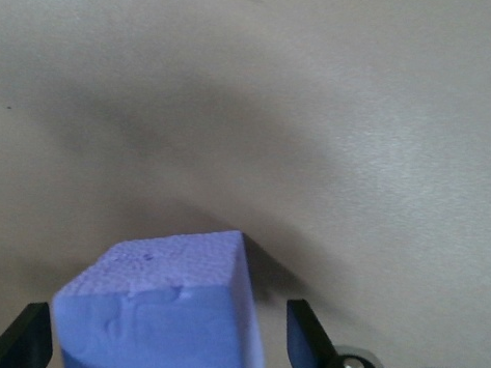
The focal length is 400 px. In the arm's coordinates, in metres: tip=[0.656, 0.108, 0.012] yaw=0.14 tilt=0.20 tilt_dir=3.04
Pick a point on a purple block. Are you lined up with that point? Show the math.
Purple block: pixel (158, 336)
Where the gripper would land: (170, 306)
Error right in the image ≈ 0.008 m (measured parallel to the ground, though from here the point appears left of the landing spot)
Error up in the image ≈ 0.012 m (measured parallel to the ground, though from here the point appears below the landing spot)
Image right, in the arm's axes = (cos(yaw), sin(yaw)) = (cos(0.14), sin(0.14)) = (0.990, 0.140)
Image up, in the arm's axes = (-sin(yaw), cos(yaw)) = (-0.140, 0.990)
Move = error right × image right + error up × image up = 0.008 × (0.990, 0.140) + 0.012 × (-0.140, 0.990) = (0.006, 0.013) m
New position = tip + move = (0.656, 0.108) + (0.006, 0.013) = (0.662, 0.121) m
Length of the move = √(0.006² + 0.013²) = 0.014 m
Lined up (within 0.02 m)? 0.014 < 0.02, so yes
